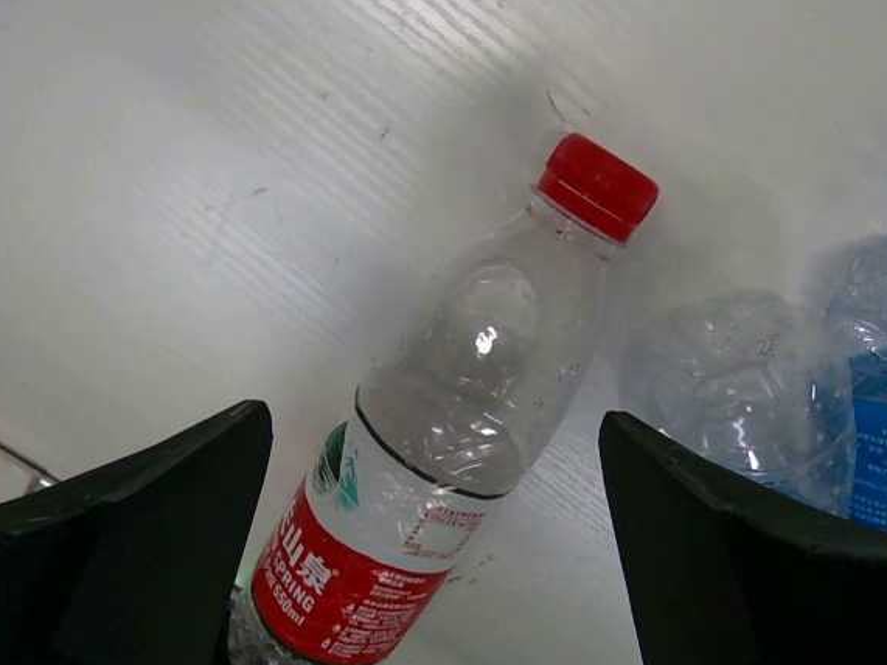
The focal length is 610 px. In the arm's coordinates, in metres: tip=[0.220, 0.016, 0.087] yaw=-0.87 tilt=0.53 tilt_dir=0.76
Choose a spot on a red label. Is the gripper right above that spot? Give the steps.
Red label: at (340, 608)
Where the gripper would land: (442, 364)
Error right in the image ≈ -0.033 m
Error up in the image ≈ -0.081 m
Image right, in the arm's axes = (cos(yaw), sin(yaw)) = (cos(-0.87), sin(-0.87)) = (0.645, -0.764)
Image up, in the arm's axes = (-sin(yaw), cos(yaw)) = (0.764, 0.645)
Move = error right × image right + error up × image up = -0.033 × (0.645, -0.764) + (-0.081) × (0.764, 0.645) = (-0.083, -0.027) m
Target = tip + move = (0.220, 0.016) + (-0.083, -0.027) = (0.137, -0.011) m
Distance to move = √((-0.083)² + (-0.027)²) = 0.087 m
Lined up (within 0.02 m)? 0.087 ≥ 0.02, so no
